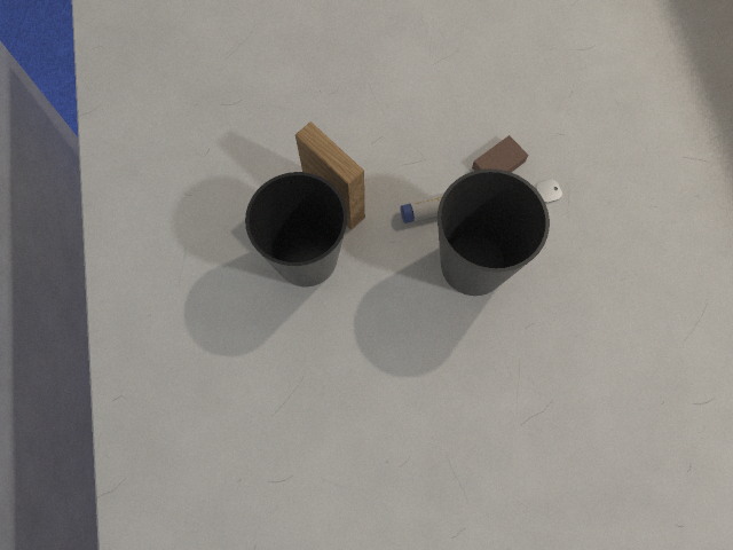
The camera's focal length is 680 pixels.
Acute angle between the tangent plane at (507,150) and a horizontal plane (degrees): 0
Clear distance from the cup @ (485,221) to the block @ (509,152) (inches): 1.9
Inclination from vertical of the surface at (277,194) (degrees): 8
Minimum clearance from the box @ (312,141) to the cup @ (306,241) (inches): 0.3
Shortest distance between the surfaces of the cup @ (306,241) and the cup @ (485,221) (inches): 2.8
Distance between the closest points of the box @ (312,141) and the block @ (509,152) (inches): 4.6
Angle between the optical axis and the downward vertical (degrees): 18
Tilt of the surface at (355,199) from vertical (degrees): 0
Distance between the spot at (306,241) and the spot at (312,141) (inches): 4.3
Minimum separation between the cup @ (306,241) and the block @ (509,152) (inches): 6.0
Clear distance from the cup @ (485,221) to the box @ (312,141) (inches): 2.7
